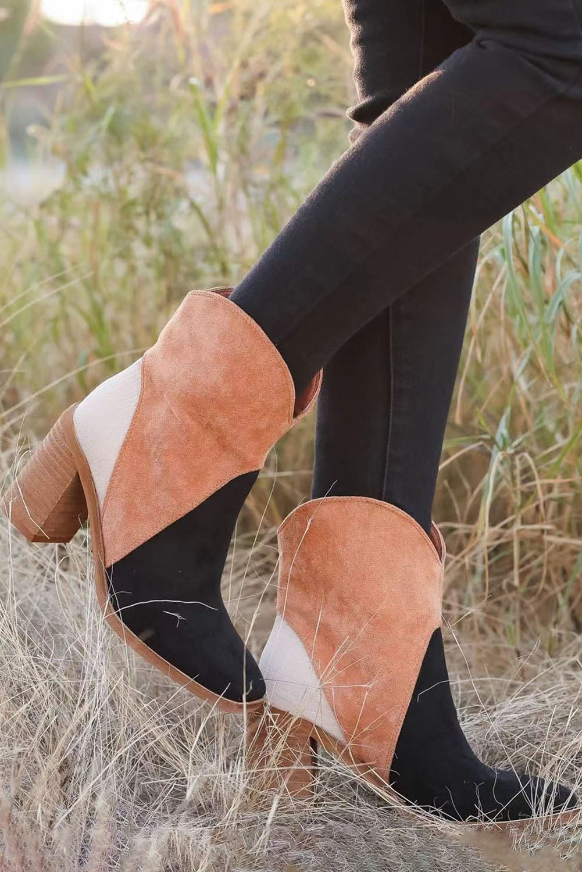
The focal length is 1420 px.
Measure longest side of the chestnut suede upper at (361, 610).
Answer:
0.19 m.
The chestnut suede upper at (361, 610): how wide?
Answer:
0.10 m.
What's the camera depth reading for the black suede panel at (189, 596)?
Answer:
0.94 m.
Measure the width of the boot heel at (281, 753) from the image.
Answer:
0.05 m.
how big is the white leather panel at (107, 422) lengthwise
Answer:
0.10 m.
